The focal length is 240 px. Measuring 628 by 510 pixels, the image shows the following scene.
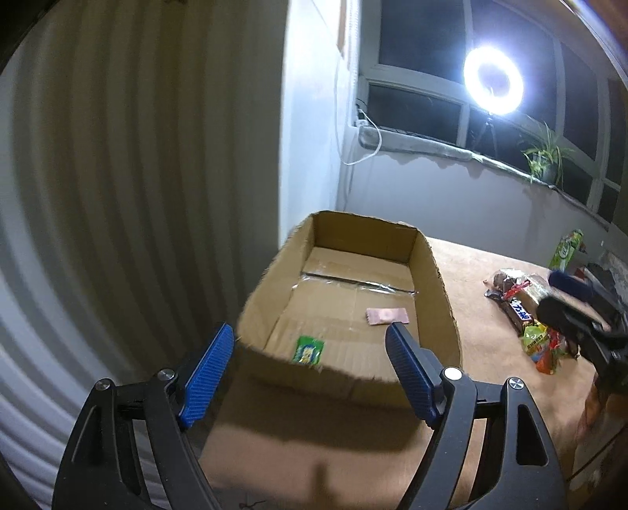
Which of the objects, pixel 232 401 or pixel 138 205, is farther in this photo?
pixel 138 205

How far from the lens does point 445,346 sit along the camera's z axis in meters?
0.171

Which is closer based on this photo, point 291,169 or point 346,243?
point 291,169

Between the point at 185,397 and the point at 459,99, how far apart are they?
70.44 inches

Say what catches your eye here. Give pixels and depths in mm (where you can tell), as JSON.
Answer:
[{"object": "tan-covered table", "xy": [481, 340], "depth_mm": 231}, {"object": "pink candy", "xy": [387, 316], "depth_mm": 261}, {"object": "green candy", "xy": [310, 350], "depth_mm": 217}, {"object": "green carton", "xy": [567, 249]}, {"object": "ring light", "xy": [493, 86]}, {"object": "open cardboard box", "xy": [365, 235], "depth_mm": 361}]

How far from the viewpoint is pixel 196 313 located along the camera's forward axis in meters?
0.339

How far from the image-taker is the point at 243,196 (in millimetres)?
232

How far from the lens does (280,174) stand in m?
0.212

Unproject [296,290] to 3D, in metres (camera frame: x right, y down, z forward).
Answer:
(-0.017, 0.036, 0.296)

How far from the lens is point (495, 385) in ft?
0.200

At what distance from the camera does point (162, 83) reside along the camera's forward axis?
6.43 inches

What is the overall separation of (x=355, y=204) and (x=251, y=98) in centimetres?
73.4

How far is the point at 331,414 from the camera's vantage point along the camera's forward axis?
0.554 ft

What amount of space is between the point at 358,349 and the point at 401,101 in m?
1.588

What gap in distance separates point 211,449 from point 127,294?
17.7cm

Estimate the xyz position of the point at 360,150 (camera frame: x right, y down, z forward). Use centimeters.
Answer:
(17.0, -38.2, 75.5)

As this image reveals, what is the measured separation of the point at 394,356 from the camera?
0.328 ft
